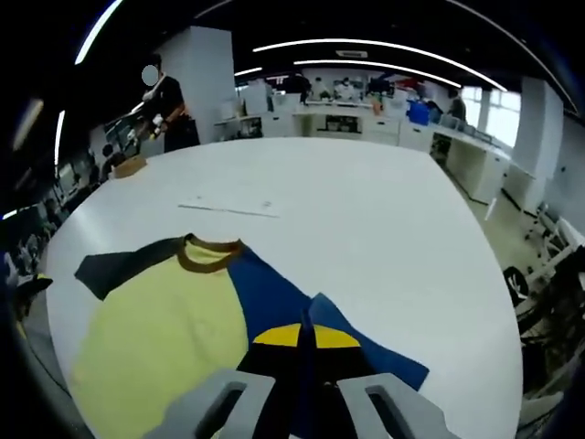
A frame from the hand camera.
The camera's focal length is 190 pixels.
Input: Estimate the real-world distance between the spot at pixel 228,85 and the spot at pixel 294,196. [centimetres] Round it.
Output: 323 centimeters
Input: Estimate how far from the lens the spot at pixel 199,285 is. [centimetres] Round it.
Output: 24 centimeters
Input: Is the spot at pixel 309,270 or the spot at pixel 391,176 the nearer one?
Output: the spot at pixel 309,270
Input: From the spot at pixel 391,176, how far is the spot at pixel 273,109? [centimetres] Round it.
Output: 210 centimeters
Input: The spot at pixel 309,270 to the spot at pixel 433,208, how far? [centimetres] Round it.
Output: 33 centimeters
Input: Please tell me the depth of the spot at pixel 433,208 as seen from the camera. [centimetres] Round it.
Output: 37 centimeters
Input: How far does the spot at pixel 294,196 lie from the point of view of this shot? [centimetres] Round it.
Output: 42 centimeters
